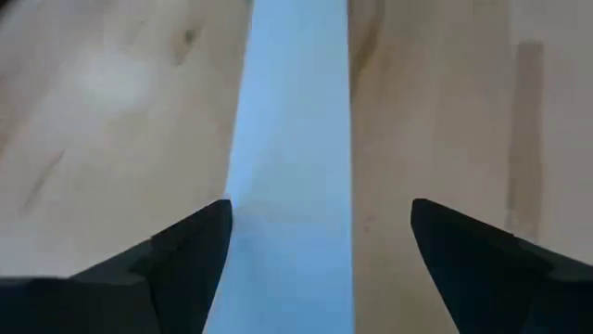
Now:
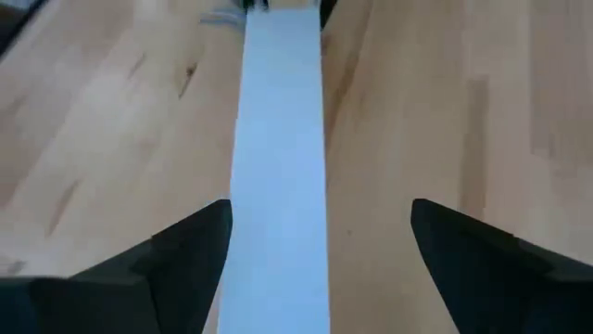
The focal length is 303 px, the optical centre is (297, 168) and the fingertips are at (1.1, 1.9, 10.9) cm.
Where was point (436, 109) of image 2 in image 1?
[475, 87]
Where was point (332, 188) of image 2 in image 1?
[355, 181]
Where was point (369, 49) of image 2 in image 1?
[393, 18]
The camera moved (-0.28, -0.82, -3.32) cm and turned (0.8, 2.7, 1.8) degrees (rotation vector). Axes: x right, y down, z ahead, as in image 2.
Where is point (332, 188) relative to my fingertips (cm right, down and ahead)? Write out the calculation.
In image 1: (355, 181)
Lens distortion: small
With the camera's turn undone = (355, 181) rotated by (-0.8, -2.7, -1.8) degrees = (341, 184)
Shift in x = 341 − 332 = 9 px, too small to triangulate
Depth ≈ 20.7 cm
Right of the camera = (x − centre x) × depth ÷ focal length = (332 − 297) × 20.7 ÷ 303 = 2.4 cm
Down from the camera = (y − centre y) × depth ÷ focal length = (188 − 168) × 20.7 ÷ 303 = 1.4 cm
From the fingertips = (right, down, depth) − fingertips = (2.4, 1.4, 20.7) − (1.1, 1.9, 10.9) = (1.3, -0.5, 9.8) cm
Between the fingers? no
